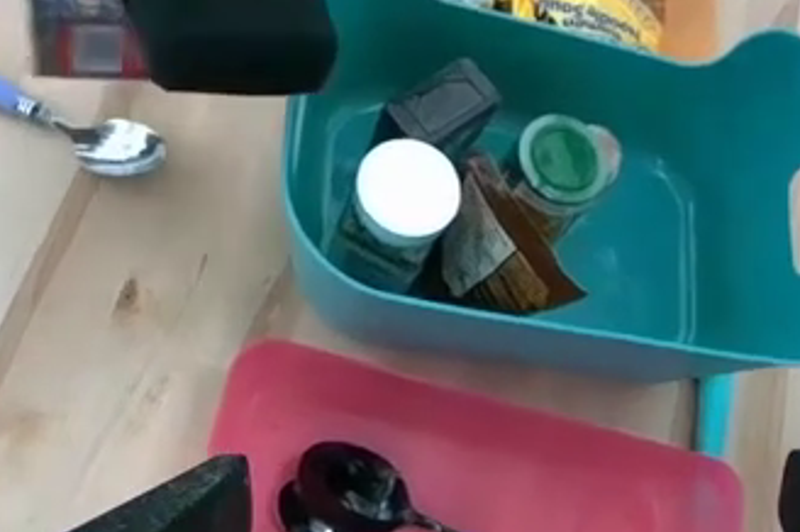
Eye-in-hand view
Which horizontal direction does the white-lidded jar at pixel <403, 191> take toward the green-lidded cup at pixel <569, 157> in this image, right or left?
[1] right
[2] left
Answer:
[1] right
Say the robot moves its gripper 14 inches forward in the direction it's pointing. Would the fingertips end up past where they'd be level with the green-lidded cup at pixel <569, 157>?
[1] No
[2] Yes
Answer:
[2] Yes
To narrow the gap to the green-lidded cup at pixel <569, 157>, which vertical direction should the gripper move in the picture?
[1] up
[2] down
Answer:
[1] up
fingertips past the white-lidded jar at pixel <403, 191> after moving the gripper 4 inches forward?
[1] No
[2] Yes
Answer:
[1] No
